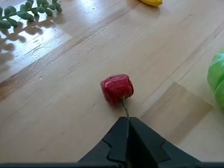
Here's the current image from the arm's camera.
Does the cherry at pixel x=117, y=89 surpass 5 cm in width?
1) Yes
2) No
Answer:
2)
